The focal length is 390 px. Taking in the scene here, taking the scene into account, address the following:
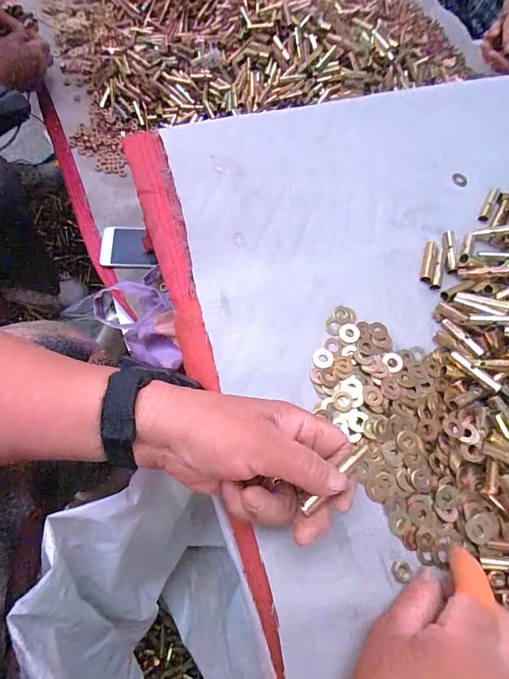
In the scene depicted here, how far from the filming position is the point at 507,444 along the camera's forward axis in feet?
0.990

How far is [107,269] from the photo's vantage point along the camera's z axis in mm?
556

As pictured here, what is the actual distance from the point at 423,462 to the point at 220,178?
11.96 inches

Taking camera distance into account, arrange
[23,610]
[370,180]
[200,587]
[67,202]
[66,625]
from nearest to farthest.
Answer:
[23,610], [66,625], [370,180], [200,587], [67,202]

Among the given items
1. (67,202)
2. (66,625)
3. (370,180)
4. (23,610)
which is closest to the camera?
(23,610)

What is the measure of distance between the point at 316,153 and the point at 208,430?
1.070 feet

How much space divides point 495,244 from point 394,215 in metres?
0.105

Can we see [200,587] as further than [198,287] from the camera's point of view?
Yes

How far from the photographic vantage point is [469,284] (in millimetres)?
378

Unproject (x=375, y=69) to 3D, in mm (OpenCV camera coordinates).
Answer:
(205, -466, 690)

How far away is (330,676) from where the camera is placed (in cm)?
24.6

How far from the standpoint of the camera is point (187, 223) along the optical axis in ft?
1.150

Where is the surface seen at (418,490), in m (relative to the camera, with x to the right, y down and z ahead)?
(0.122, 0.113, 0.300)

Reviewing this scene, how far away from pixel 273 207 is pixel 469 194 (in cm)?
22.1

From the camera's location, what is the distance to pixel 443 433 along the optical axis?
0.312m

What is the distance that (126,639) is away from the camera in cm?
43.5

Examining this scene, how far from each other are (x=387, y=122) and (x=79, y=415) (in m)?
0.448

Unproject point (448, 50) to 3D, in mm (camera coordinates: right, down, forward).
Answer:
(421, -631, 886)

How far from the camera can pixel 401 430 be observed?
311mm

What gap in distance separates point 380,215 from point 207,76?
1.625 ft

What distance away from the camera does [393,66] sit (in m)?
0.712

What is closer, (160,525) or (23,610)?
(23,610)
